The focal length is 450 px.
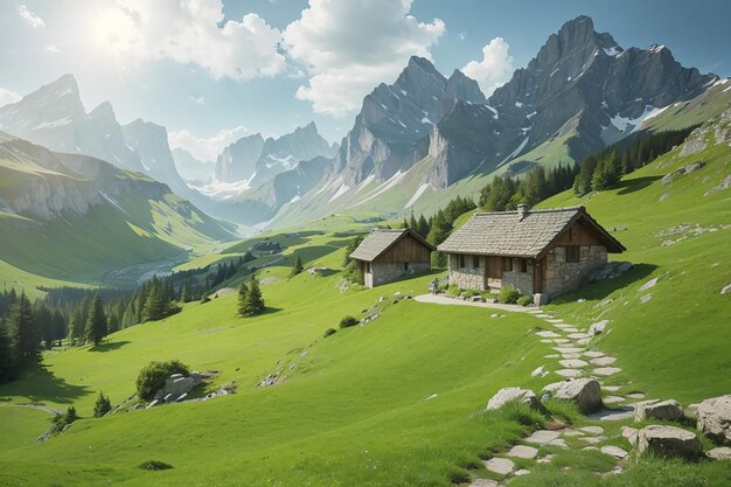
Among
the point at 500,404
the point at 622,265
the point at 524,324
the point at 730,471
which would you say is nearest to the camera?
the point at 730,471

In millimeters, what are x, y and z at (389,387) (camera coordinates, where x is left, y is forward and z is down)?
(-1423, 26891, 8539)

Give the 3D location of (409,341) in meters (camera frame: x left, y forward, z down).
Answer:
(-3.46, 35.75, 7.75)

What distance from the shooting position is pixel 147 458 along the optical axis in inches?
928

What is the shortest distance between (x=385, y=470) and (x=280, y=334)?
50618mm

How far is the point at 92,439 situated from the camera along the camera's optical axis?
97.8 ft

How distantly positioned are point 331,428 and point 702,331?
56.4 ft

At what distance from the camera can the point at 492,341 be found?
1168 inches

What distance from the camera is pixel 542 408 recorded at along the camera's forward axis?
49.0ft

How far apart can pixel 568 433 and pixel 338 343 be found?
101 feet

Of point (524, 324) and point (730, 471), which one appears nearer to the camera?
point (730, 471)

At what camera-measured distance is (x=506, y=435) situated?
522 inches

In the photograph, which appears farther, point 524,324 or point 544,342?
point 524,324

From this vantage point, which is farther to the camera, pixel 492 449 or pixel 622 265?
pixel 622 265

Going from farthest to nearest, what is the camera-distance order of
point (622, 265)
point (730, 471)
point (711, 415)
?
point (622, 265) > point (711, 415) > point (730, 471)

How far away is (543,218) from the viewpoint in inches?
1609

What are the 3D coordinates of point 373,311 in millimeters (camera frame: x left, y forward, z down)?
(-864, 51469, 7707)

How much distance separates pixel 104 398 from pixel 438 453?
51574 millimetres

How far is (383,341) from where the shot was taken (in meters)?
38.5

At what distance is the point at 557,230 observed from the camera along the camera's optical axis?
124 ft

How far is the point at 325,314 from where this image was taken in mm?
64000

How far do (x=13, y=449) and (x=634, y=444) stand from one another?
54232mm

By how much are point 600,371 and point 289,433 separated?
14.9 metres
